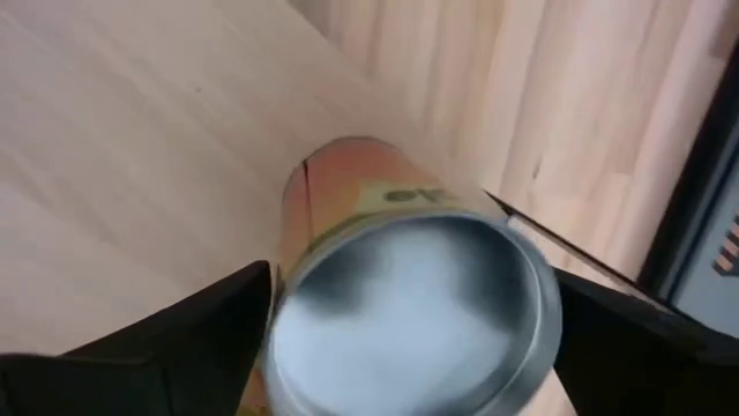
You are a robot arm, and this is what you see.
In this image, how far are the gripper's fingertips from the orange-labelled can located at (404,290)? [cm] 1.7 centimetres
